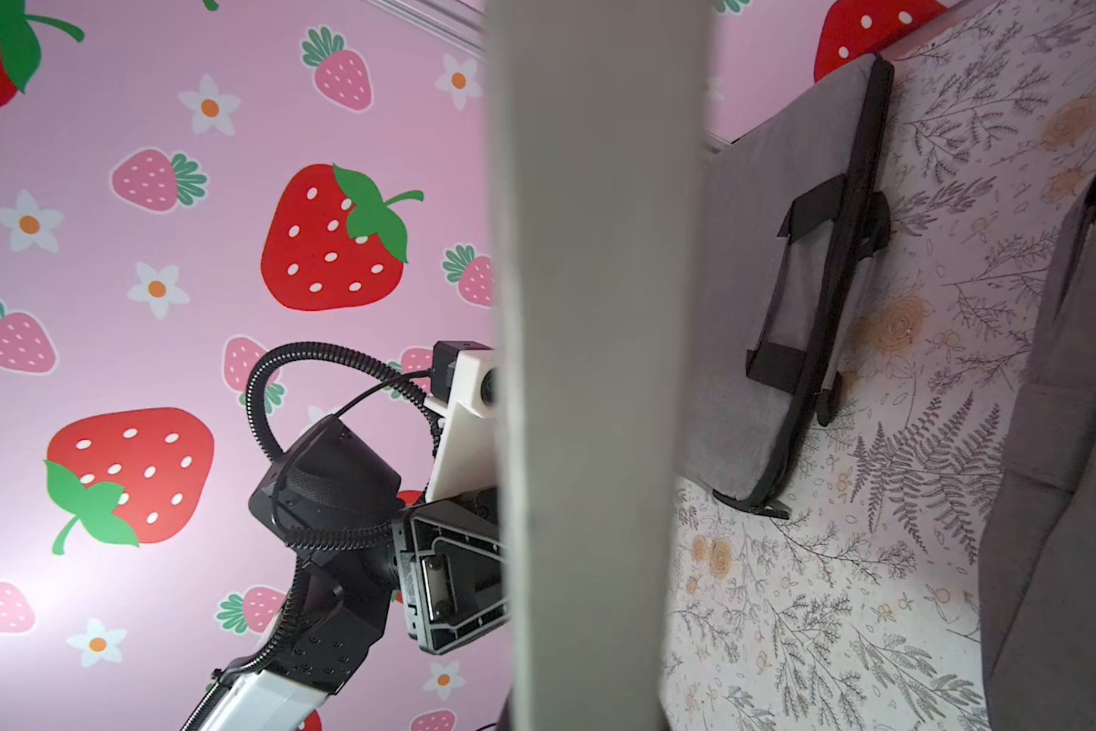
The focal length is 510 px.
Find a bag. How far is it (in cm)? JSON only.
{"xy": [796, 216], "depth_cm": 48.2}
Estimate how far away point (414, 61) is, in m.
0.66
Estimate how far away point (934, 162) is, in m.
0.40
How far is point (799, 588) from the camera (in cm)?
42.7
